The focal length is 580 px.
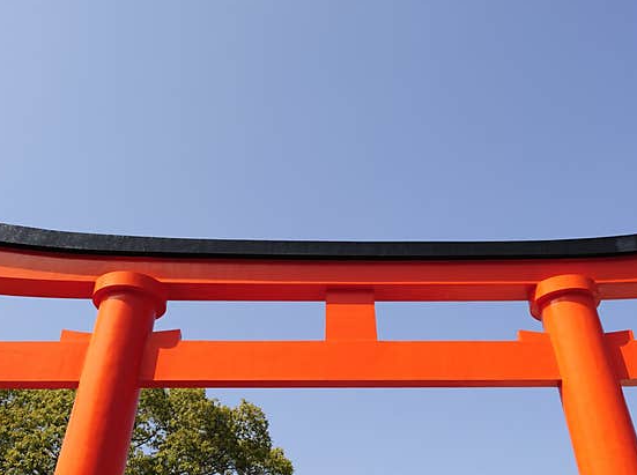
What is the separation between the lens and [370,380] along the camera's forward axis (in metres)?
4.62

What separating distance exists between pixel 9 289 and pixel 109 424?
1.92 meters

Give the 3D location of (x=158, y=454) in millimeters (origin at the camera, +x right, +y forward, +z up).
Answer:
(-2894, 10415, -3969)

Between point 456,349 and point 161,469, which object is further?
point 161,469

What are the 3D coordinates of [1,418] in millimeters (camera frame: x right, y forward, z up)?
(-5631, 10395, -3259)

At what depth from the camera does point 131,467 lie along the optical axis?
33.4ft

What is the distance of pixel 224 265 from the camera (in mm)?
5440

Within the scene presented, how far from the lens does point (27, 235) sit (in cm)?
543

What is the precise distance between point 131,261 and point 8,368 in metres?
1.33

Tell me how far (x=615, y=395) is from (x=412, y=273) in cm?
203

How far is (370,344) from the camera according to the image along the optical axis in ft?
15.8

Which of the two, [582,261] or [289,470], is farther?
[289,470]

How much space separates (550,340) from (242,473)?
784 centimetres

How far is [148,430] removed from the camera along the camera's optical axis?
10.9 m

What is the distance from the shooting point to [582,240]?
5.45 meters

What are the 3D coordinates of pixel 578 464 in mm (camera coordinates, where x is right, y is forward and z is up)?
(1962, 4165, -1712)

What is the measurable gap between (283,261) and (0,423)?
780cm

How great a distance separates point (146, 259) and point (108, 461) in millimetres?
1959

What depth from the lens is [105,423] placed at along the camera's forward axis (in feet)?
13.8

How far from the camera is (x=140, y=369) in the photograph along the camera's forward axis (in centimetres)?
472
